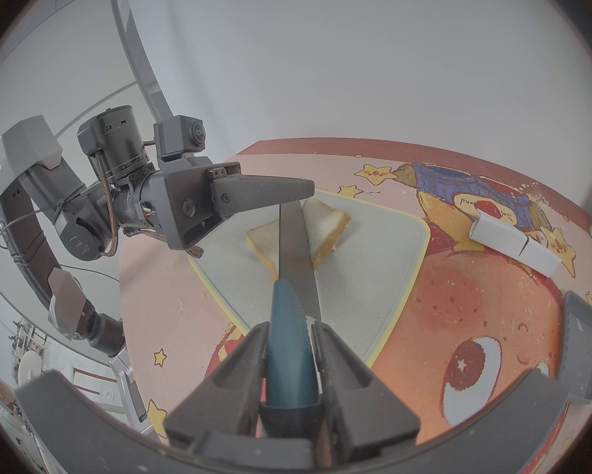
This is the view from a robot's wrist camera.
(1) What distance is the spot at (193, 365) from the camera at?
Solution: Approx. 120mm.
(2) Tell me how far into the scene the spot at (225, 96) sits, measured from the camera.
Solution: Approx. 523mm.
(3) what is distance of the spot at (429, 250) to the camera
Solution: Approx. 140mm.
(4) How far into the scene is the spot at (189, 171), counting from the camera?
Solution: Approx. 94mm.
